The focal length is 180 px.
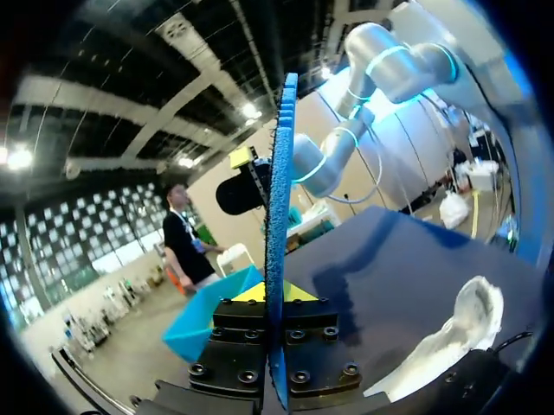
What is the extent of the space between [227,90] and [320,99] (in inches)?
152.97

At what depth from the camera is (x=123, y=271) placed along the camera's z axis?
5.10 metres

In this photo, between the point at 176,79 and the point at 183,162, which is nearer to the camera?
the point at 176,79

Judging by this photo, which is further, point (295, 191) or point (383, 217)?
point (295, 191)

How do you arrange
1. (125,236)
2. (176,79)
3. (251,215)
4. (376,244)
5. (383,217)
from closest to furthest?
(376,244)
(383,217)
(251,215)
(176,79)
(125,236)

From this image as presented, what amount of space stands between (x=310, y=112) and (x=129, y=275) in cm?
807.5

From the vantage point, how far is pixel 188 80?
11.152 feet

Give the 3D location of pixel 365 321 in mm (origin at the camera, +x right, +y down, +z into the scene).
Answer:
(202, 246, 320)

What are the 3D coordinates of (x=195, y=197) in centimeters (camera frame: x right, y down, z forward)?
(-125.7, -22.2, 266.8)

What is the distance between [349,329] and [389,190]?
6.783 ft

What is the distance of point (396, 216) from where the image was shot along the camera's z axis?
66.3 cm

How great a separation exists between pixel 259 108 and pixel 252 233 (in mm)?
5617

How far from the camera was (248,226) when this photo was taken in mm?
2592

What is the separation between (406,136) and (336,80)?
3.674 feet

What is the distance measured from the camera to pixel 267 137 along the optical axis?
2143 millimetres

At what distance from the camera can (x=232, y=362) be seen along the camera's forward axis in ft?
0.16

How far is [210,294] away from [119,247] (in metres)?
7.59

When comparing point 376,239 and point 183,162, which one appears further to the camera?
point 183,162

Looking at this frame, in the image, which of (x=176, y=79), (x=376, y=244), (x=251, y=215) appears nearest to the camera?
(x=376, y=244)

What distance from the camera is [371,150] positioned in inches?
72.97

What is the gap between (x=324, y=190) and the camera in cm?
46.7

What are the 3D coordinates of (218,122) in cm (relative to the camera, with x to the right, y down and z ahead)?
(-211.6, -332.5, 599.4)

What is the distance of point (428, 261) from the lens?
0.33m
